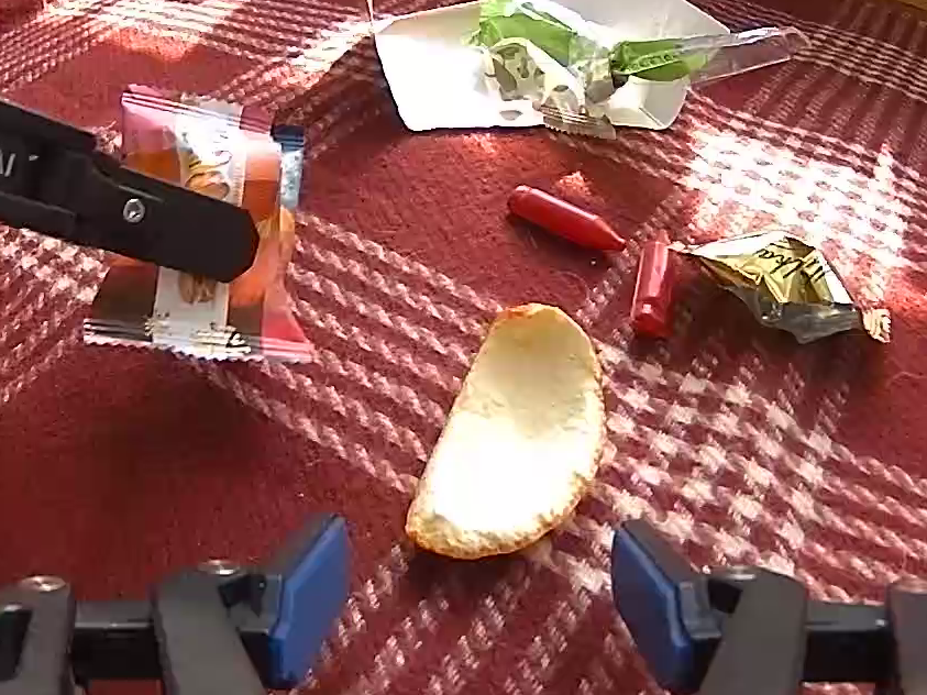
Please say whether the pale curved peel appears left or right of the gold wrapper in the photo.
Left

Does the pale curved peel measure under 0.9 inches across?
No

Relative to the photo, should the pale curved peel be pushed down or up so it arrives at the gold wrapper?
Up

